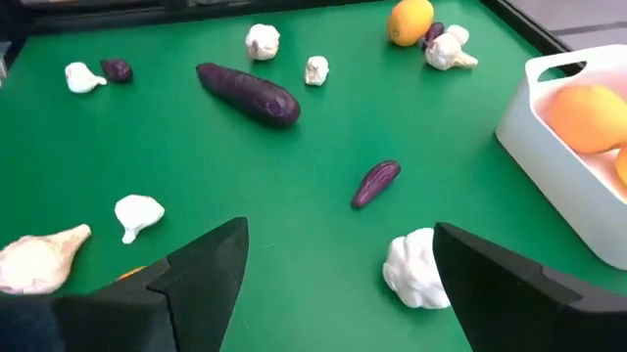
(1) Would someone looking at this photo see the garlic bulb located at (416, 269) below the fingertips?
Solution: Yes
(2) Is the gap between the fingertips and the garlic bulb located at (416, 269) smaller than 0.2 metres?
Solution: Yes
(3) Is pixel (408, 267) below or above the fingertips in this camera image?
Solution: Below
